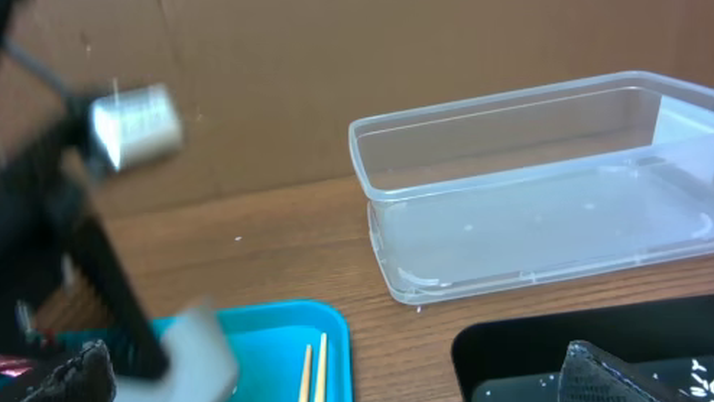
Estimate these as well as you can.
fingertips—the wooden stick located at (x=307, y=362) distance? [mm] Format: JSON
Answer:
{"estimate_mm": 256}
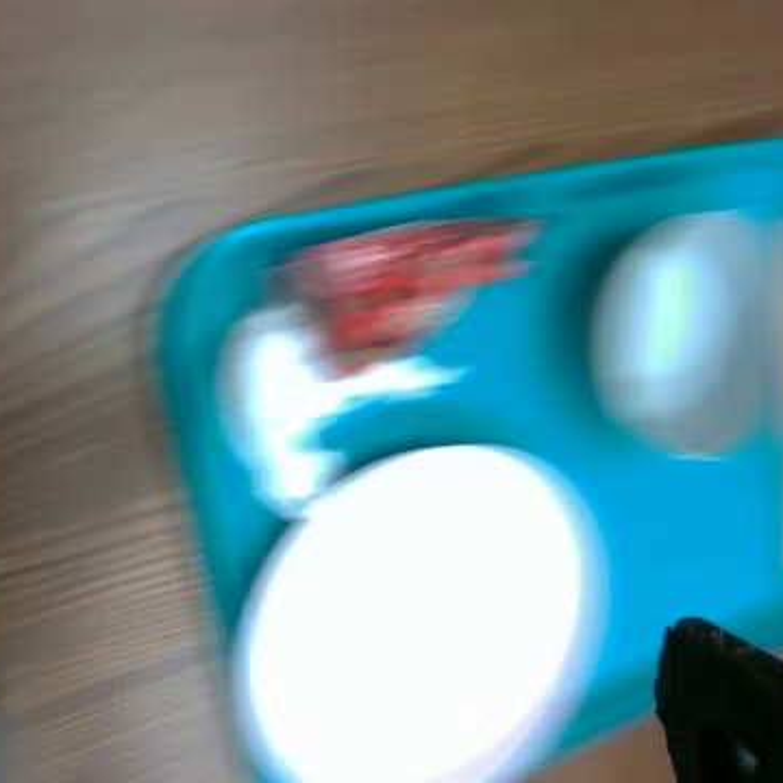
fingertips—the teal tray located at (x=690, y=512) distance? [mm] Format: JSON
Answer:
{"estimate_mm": 384}
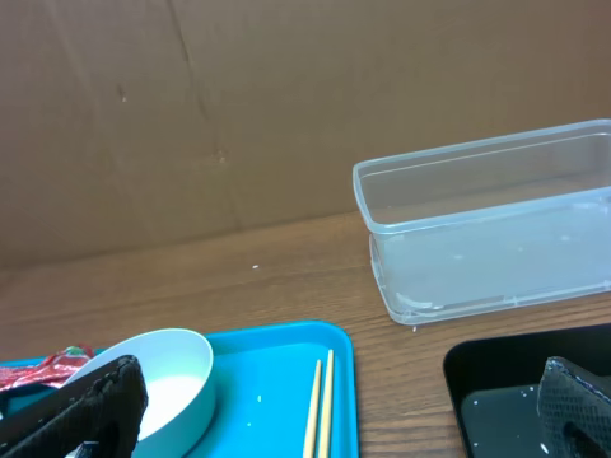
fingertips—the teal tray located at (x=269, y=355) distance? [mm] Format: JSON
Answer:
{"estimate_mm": 296}
